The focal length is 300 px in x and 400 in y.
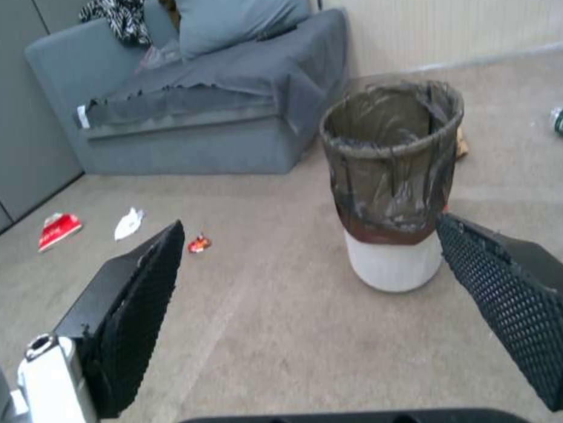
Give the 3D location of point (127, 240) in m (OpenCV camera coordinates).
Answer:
(-0.517, 0.073, 1.011)

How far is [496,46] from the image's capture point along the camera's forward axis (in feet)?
4.178

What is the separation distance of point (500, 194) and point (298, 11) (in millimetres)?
1077

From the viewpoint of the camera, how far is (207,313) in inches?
25.26

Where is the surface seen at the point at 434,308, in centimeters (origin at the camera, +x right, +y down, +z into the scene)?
(25.6, 12.2, 49.6)

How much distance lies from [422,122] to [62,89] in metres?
1.673

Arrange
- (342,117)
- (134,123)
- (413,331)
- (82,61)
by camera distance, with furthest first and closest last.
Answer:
(82,61) > (134,123) > (342,117) > (413,331)

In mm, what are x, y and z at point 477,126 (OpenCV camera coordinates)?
(603, -194, 907)

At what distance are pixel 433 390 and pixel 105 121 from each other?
1.455 m

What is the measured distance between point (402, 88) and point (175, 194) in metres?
0.866

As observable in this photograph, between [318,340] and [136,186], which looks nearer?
[318,340]

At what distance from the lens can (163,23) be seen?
1729 mm

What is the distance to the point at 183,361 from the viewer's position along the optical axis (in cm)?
56.5

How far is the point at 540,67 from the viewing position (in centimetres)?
108.7

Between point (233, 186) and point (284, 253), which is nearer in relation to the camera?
point (284, 253)

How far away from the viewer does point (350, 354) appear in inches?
19.07

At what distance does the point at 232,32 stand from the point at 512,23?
1.190 meters

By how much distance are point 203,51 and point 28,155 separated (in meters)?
0.949

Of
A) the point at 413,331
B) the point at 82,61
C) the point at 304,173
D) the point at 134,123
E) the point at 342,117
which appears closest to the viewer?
the point at 413,331

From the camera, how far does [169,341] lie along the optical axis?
24.04 inches

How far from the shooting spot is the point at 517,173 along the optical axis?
27.37 inches

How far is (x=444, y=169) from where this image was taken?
47.4 cm

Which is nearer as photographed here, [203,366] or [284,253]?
[203,366]
